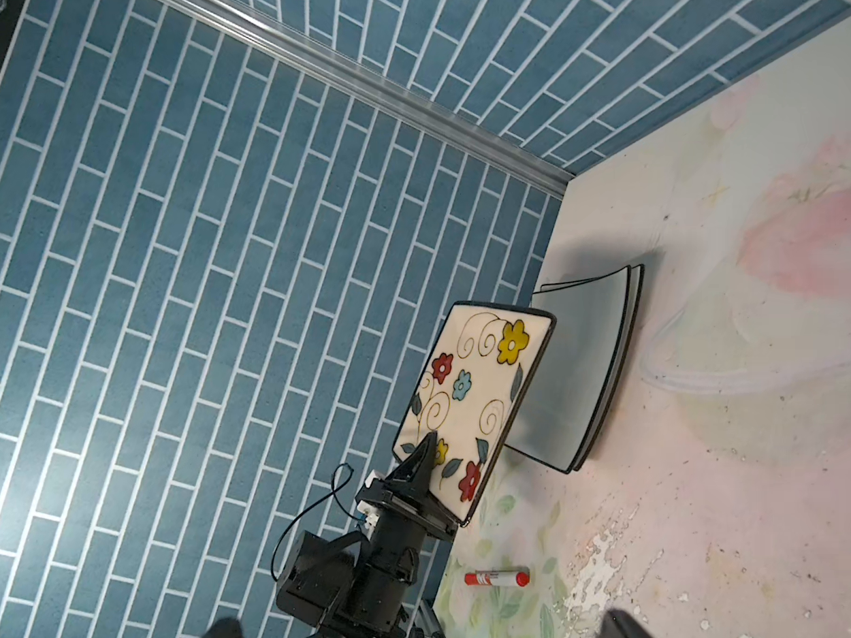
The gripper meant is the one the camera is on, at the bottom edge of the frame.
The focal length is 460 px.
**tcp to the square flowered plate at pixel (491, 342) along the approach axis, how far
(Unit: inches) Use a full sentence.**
For the fingertips to be even with the square flowered plate at pixel (491, 342), the arm must advance 15.5 in.

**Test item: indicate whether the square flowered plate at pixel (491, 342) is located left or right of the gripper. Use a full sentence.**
Relative to my fingers, the square flowered plate at pixel (491, 342) is on my right.

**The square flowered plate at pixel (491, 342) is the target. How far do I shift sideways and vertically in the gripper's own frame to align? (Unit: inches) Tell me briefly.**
Shift 3.5 in to the right and 4.2 in down.

